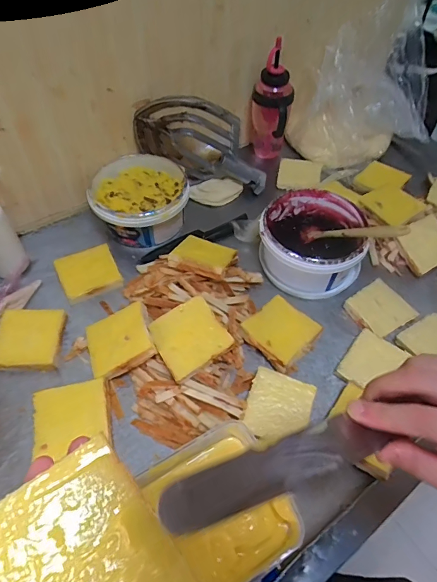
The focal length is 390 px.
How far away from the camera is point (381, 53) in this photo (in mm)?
924

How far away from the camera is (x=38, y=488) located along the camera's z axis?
204mm

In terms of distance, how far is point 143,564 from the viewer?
199 mm

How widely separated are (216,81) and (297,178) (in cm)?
30.0

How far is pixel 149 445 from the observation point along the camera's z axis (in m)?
0.613

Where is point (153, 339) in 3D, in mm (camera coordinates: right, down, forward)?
(-108, 81, 652)

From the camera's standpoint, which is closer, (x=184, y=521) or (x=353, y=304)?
(x=184, y=521)

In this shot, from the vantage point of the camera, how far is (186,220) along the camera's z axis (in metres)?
0.989

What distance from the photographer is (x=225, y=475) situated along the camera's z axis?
20.8 centimetres

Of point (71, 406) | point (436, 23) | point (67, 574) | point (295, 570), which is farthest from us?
point (436, 23)

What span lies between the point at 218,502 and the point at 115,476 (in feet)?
0.186

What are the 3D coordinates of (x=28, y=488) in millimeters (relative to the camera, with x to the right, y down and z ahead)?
(-96, 101, 203)

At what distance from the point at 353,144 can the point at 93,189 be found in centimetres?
64.5

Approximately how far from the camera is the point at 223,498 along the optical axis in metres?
0.204

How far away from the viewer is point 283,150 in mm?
1051

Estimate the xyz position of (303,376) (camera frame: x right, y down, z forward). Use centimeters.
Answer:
(14.7, 14.8, 67.3)

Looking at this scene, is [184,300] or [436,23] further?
[436,23]

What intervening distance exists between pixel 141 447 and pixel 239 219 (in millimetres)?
509

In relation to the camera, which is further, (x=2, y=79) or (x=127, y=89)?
(x=127, y=89)

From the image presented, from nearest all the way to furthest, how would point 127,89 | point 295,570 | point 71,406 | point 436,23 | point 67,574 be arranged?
point 67,574, point 295,570, point 71,406, point 127,89, point 436,23

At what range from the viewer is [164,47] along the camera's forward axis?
766 millimetres

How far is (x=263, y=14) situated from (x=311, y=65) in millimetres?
197

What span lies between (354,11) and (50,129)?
0.727 m
